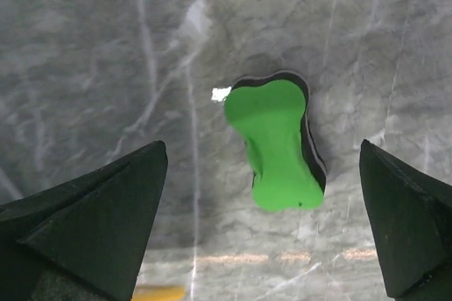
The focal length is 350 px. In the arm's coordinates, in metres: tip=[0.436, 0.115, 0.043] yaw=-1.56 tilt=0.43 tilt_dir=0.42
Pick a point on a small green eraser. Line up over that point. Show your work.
Small green eraser: pixel (276, 152)
Going straight down, the gripper lands at: (266, 135)
Error right in the picture ~ 0.005 m
Error up in the picture ~ -0.010 m
Picture right, in the arm's axes = (cos(yaw), sin(yaw)) = (cos(-1.56), sin(-1.56)) = (0.011, -1.000)
Picture up, in the arm's axes = (-sin(yaw), cos(yaw)) = (1.000, 0.011)
Move = error right * picture right + error up * picture up = 0.005 * (0.011, -1.000) + (-0.010) * (1.000, 0.011) = (-0.010, -0.005) m
Goal = tip + move = (0.436, 0.115) + (-0.010, -0.005) = (0.426, 0.110) m
Length of the move = sqrt((-0.010)**2 + (-0.005)**2) = 0.011 m
Lined up before the move (within 0.02 m)? 0.011 < 0.02, so yes
